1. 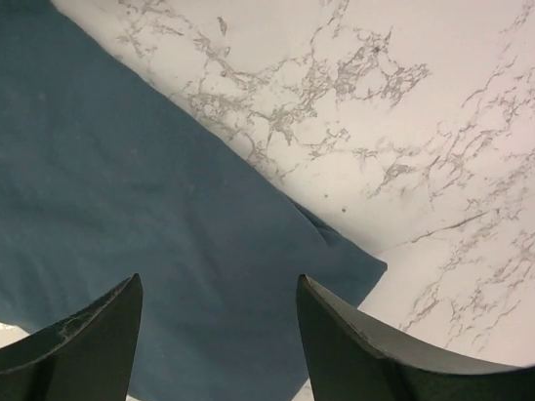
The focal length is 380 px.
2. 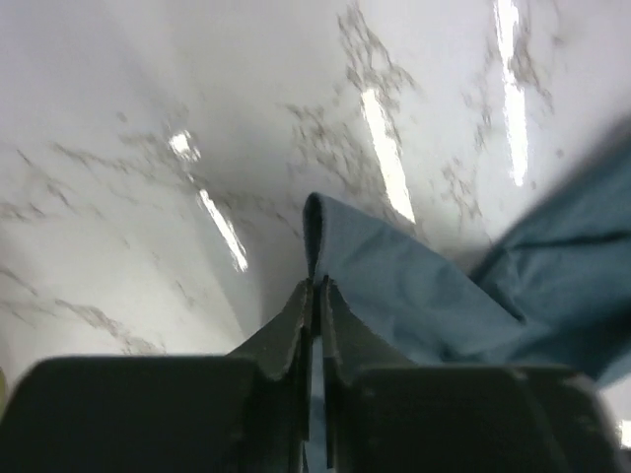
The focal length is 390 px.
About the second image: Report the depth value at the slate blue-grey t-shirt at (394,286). 21.9 cm
